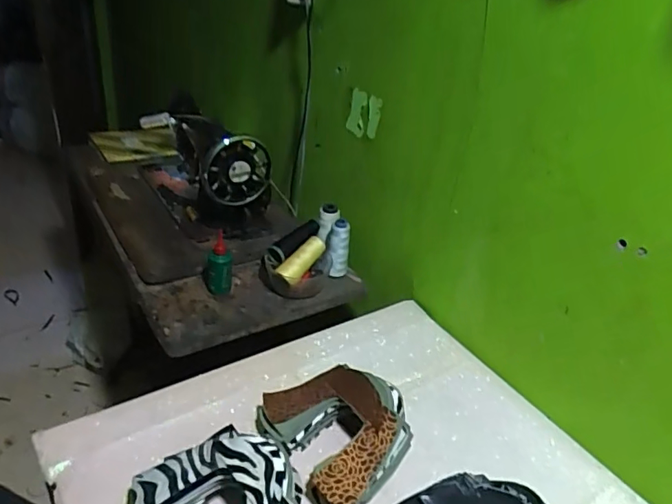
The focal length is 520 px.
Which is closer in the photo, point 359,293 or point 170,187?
point 359,293

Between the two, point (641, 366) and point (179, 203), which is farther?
point (179, 203)

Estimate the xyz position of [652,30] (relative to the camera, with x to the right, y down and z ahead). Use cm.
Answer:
(33.6, -23.5, 54.9)

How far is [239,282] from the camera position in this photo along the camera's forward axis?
94.7 centimetres

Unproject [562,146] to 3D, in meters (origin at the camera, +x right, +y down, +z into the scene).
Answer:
(0.275, -0.128, 0.627)

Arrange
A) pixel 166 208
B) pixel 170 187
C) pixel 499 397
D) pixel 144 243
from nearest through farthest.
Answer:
pixel 499 397
pixel 144 243
pixel 166 208
pixel 170 187

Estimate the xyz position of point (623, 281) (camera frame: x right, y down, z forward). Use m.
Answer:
(0.338, 0.035, 0.611)

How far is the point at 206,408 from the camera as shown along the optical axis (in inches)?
27.65

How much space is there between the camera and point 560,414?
2.379ft

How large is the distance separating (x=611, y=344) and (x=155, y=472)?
0.556 meters

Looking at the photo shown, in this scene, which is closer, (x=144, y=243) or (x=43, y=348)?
(x=144, y=243)

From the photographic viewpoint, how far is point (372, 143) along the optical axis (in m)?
1.156

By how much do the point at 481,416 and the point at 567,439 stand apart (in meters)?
0.115

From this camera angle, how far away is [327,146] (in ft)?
3.983

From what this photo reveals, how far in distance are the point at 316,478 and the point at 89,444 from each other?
0.282 metres

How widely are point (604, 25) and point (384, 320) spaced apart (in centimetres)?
53.8

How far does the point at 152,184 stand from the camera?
1.152 m

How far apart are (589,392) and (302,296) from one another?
1.586 feet

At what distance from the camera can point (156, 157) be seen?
1.250 metres

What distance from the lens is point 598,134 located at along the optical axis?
0.610m

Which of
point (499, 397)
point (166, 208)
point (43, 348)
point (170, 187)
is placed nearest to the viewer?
point (499, 397)

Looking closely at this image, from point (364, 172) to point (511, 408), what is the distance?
0.687 meters

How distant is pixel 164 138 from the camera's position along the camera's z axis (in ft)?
4.188
